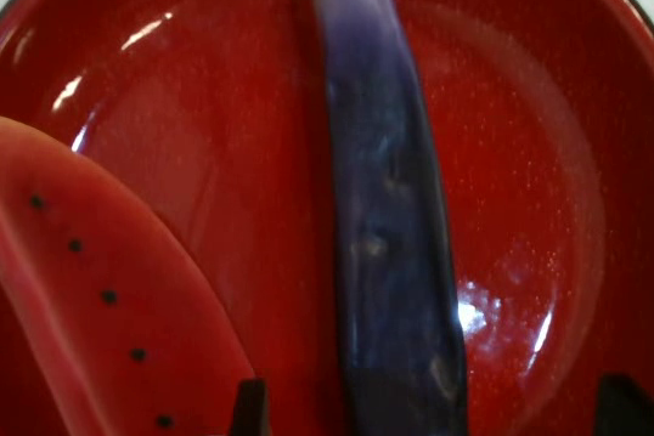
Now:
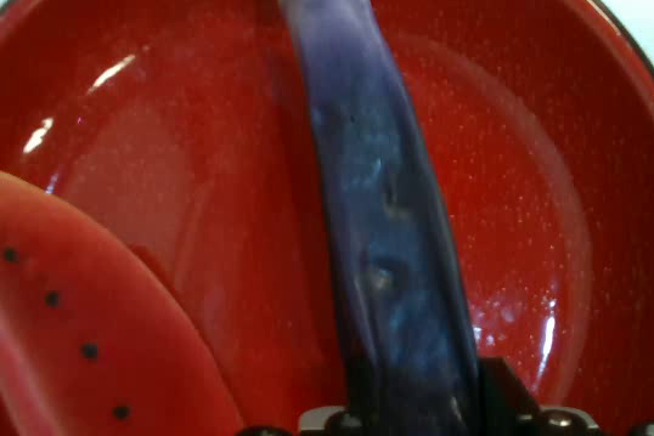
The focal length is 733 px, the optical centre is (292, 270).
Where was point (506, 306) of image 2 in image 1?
[513, 268]
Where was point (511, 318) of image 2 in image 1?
[517, 280]
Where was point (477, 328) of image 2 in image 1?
[484, 290]
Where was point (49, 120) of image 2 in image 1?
[75, 82]
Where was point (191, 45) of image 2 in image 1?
[211, 14]
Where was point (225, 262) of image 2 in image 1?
[241, 224]
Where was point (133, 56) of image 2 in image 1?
[156, 23]
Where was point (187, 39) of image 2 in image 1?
[208, 8]
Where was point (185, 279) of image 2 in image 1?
[202, 240]
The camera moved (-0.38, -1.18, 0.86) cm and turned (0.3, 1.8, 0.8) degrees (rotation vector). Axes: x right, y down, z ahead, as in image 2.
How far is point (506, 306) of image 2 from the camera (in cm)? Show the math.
Match in image 1: (513, 268)
Lens distortion: small
With the camera's turn undone = (513, 268) rotated by (-0.3, -1.8, -0.8) degrees = (488, 269)
Parallax in y = 269 − 306 = -37 px
Pixels from centre = 269 − 270 = -1 px
Depth = (focal length × move down − pixels from centre × move ahead) / parallax = (733 × (-1.18) − (-1) × 0.86) / (-37) = (-864.94 − (-0.86)) / (-37) = -864.08 / (-37) = 23.4 cm
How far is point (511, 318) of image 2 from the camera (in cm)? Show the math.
Match in image 1: (517, 280)
Lens distortion: small
With the camera's turn undone = (517, 280) rotated by (-0.3, -1.8, -0.8) degrees = (492, 281)
Parallax in y = 281 − 318 = -37 px
Pixels from centre = 281 − 270 = 11 px
Depth = (focal length × move down − pixels from centre × move ahead) / parallax = (733 × (-1.18) − 11 × 0.86) / (-37) = (-864.94 − 9.46) / (-37) = -874.4 / (-37) = 23.6 cm
